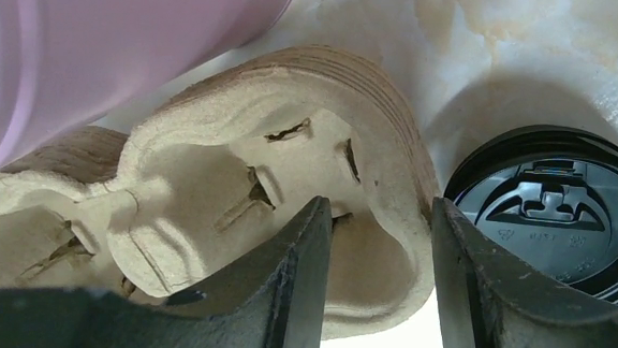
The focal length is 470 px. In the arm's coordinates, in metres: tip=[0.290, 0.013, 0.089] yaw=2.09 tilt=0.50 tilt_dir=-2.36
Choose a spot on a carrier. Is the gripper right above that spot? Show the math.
Carrier: pixel (390, 177)
Where the gripper would land: (379, 210)
Gap right in the picture ≈ 0.003 m
Gap up in the picture ≈ 0.012 m
Picture right, in the arm's axes = (cos(yaw), sin(yaw)) = (cos(2.09), sin(2.09)) = (-0.496, 0.868)
Picture up, in the arm's axes = (-sin(yaw), cos(yaw)) = (-0.868, -0.496)
Move = gap right * picture right + gap up * picture up = 0.003 * (-0.496, 0.868) + 0.012 * (-0.868, -0.496) = (-0.012, -0.003) m
New position = tip + move = (0.290, 0.013) + (-0.012, -0.003) = (0.278, 0.010) m
Length of the move = sqrt((-0.012)^2 + (-0.003)^2) = 0.012 m
Lined up (within 0.02 m)? 0.012 < 0.02, so yes
